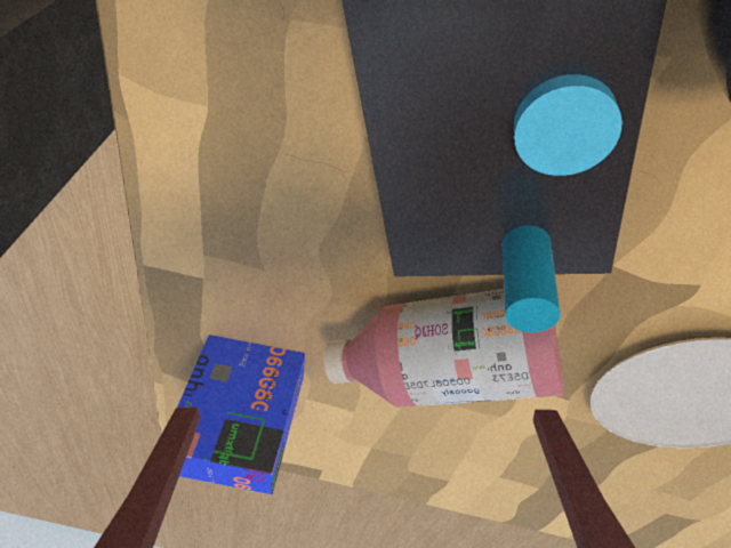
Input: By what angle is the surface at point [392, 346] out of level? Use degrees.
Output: 61°
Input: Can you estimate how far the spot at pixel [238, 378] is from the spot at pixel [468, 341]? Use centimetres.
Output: 19.3 cm
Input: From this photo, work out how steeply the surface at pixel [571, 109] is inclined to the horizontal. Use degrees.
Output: 0°
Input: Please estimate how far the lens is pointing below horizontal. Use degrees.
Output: 44°
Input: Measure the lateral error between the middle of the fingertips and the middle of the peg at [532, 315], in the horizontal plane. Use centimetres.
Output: 8.3 cm
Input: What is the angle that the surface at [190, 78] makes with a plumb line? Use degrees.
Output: 90°
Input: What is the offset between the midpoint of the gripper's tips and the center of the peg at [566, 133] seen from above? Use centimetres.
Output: 7.0 cm
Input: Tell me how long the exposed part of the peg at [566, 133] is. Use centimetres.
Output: 1.0 cm
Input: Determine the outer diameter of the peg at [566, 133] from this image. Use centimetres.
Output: 4.3 cm
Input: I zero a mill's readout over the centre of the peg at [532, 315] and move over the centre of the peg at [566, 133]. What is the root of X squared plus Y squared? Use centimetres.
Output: 7.3 cm
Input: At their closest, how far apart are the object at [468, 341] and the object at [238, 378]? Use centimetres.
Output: 4.6 cm
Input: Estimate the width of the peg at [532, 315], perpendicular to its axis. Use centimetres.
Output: 2.5 cm
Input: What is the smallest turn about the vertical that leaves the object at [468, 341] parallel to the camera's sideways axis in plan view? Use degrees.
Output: 21°
